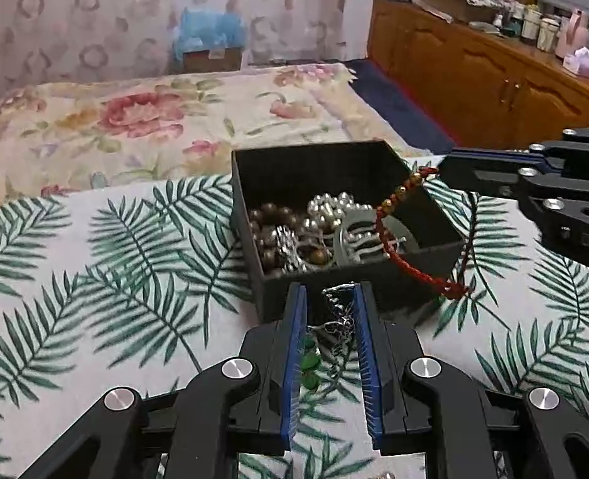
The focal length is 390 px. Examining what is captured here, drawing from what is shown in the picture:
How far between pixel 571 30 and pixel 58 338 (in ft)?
5.918

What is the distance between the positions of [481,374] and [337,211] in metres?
0.159

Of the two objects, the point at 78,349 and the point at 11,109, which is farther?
the point at 11,109

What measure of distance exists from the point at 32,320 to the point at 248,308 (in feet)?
0.514

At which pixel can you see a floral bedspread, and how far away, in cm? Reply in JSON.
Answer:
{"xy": [156, 121], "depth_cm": 101.8}

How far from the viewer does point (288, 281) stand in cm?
20.1

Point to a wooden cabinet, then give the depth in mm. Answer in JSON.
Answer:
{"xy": [489, 83], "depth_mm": 1387}

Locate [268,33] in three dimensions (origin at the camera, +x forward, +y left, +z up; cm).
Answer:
(191.1, 16.4, 112.6)

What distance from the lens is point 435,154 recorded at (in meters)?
0.977

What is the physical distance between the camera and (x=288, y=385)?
78 millimetres

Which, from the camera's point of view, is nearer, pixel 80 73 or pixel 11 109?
pixel 11 109

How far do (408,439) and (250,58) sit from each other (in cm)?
219.5

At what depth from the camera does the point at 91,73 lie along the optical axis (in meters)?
1.714

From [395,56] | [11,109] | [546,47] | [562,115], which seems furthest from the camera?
[395,56]

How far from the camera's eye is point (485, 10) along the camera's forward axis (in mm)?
1388

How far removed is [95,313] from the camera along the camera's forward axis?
9.25 inches

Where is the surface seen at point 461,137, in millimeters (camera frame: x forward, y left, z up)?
(1634, -777, 463)

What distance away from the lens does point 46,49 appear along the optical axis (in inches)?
60.08

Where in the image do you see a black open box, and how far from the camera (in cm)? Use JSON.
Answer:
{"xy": [268, 172], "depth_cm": 29.8}

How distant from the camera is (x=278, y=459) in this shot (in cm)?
17.9
